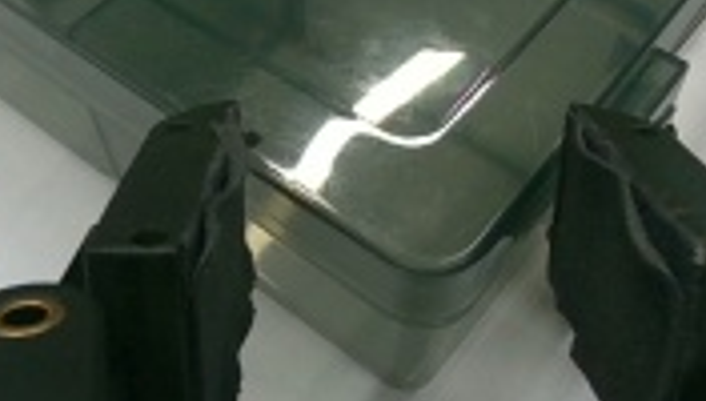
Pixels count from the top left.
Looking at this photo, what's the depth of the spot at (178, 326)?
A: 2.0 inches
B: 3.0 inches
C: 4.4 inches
B
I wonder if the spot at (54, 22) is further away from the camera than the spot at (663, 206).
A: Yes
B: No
A
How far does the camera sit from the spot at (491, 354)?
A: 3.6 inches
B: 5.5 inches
B
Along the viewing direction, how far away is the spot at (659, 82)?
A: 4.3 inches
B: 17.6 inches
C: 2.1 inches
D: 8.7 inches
A
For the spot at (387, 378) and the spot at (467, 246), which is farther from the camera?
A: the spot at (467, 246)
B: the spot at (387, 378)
B
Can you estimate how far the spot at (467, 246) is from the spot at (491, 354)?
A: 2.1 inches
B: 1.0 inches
A
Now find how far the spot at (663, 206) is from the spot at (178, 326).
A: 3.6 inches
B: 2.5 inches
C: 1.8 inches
C
